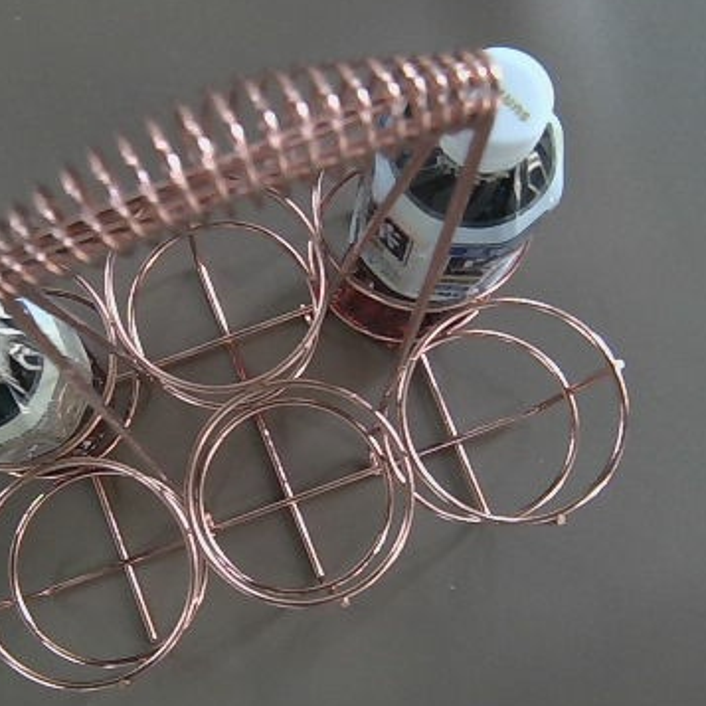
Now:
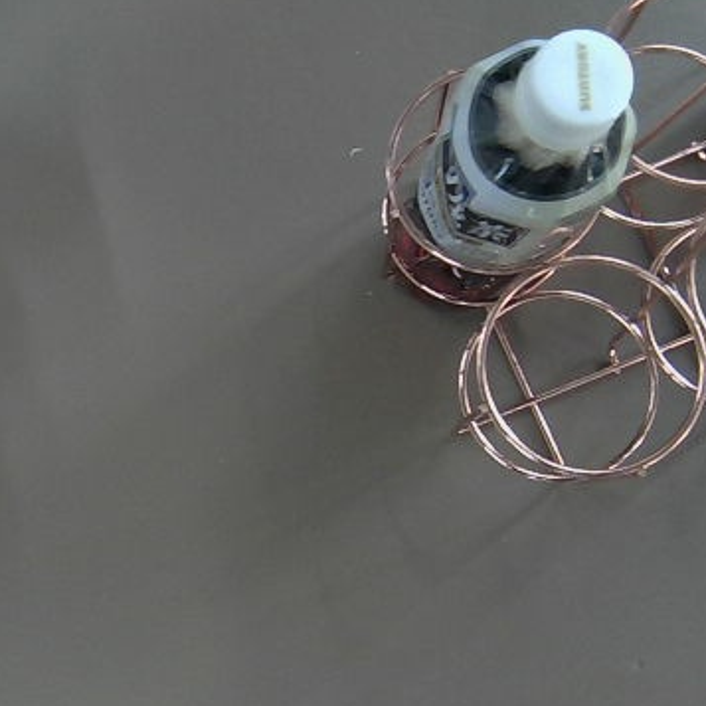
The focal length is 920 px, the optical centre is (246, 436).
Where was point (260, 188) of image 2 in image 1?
out of view
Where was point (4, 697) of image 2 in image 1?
out of view
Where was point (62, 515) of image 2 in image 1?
out of view
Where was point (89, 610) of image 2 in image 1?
out of view
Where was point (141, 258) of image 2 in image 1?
out of view
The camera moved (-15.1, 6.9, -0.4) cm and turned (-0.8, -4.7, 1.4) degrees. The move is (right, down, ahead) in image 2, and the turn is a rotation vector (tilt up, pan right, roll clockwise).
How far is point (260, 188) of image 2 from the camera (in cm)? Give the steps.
Match in image 1: out of view, so can't triangulate
Estimated depth ~ 48.5 cm
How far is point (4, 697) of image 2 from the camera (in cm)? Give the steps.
Match in image 1: out of view, so can't triangulate
Estimated depth ~ 47.4 cm
